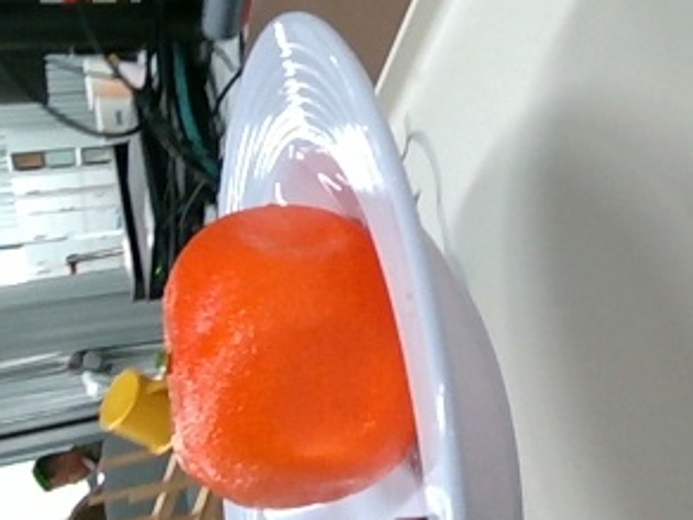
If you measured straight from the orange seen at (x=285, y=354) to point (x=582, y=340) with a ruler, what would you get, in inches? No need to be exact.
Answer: ~4 in
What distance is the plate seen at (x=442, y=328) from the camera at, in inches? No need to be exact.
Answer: ~6 in
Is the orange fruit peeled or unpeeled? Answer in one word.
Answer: Unpeeled
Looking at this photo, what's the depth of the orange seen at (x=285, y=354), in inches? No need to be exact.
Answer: ~8 in
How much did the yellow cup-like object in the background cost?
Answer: I can't tell its price from the photo.
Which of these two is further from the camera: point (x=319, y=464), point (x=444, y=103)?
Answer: Point (x=444, y=103)
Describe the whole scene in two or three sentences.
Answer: The view is turned on its side and shows a round orange fruit resting on a shiny, pale plate on a light-coloured surface. Behind it are a tangle of dark cables, a yellow cup-like object and some wooden slats. Part of a person's head is visible in the background.
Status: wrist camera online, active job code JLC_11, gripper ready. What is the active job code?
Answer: JLC_11
